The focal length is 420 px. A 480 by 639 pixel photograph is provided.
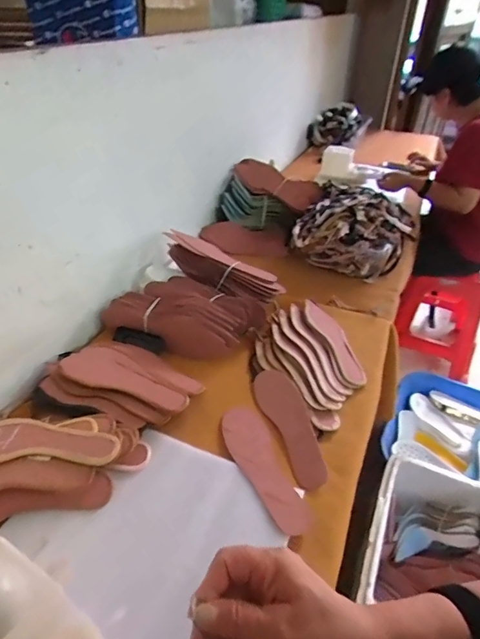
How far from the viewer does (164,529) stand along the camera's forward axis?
0.572 metres

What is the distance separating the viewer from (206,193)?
1.247m

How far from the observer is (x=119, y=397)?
720mm

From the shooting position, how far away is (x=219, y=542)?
564 mm

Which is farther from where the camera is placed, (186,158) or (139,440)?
(186,158)

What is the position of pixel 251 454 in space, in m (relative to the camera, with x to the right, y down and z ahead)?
(0.019, 0.218, 0.679)

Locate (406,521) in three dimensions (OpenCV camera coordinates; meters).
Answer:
(0.454, 0.553, 1.148)

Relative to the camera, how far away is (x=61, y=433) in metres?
0.649

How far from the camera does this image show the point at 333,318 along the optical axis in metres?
0.974

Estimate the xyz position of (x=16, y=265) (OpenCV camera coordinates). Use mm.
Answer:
(-368, -90, 691)

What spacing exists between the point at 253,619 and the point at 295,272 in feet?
3.255

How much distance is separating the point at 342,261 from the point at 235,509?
2.451 ft

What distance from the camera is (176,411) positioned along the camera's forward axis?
0.712 meters

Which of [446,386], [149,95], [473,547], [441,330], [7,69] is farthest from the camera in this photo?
[441,330]

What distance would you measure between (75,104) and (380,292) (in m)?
0.840

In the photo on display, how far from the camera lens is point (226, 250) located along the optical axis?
1.303 meters

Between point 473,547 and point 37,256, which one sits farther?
point 473,547

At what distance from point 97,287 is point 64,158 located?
10.89 inches

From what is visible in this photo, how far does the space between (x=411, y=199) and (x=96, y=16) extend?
117.4 centimetres

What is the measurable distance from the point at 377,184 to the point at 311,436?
121.0 cm

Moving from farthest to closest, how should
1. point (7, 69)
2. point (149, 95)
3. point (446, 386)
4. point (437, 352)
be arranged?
1. point (437, 352)
2. point (446, 386)
3. point (149, 95)
4. point (7, 69)

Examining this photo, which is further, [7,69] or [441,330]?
[441,330]

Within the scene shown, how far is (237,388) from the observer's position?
0.806 meters
